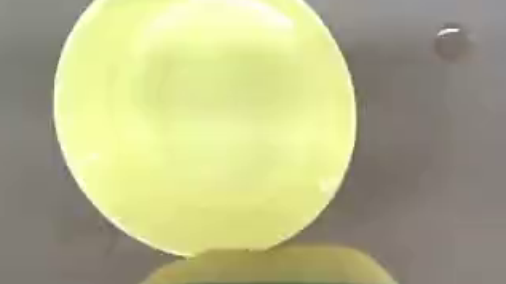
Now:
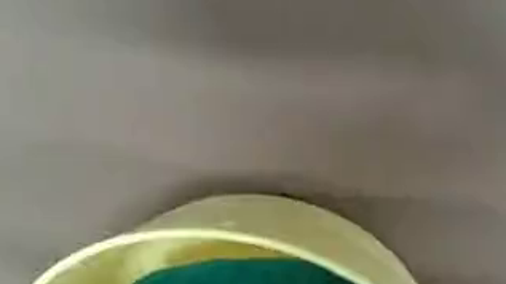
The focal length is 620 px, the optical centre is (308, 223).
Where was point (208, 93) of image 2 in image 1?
out of view
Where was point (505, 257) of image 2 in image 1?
[353, 7]
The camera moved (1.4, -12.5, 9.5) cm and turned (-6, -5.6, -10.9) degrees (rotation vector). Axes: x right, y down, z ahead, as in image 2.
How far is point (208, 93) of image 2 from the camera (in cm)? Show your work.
Same point in image 1: out of view, so can't triangulate
Estimated depth ~ 15.7 cm
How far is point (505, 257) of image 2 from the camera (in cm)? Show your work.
Same point in image 1: (353, 7)
Lens distortion: small
Without the rotation = (353, 7) rotated by (6, 5.6, 10.9) degrees = (467, -53)
Disparity in y = -53 - 257 = -310 px
Pixels from centre = -53 - 223 = -276 px
Depth = (focal length * move down - pixels from centre * move ahead) / disparity = (620 * (-12.5) - (-276) * 9.5) / (-310) = (-7750 - (-2622)) / (-310) = -5128 / (-310) = 16.5 cm
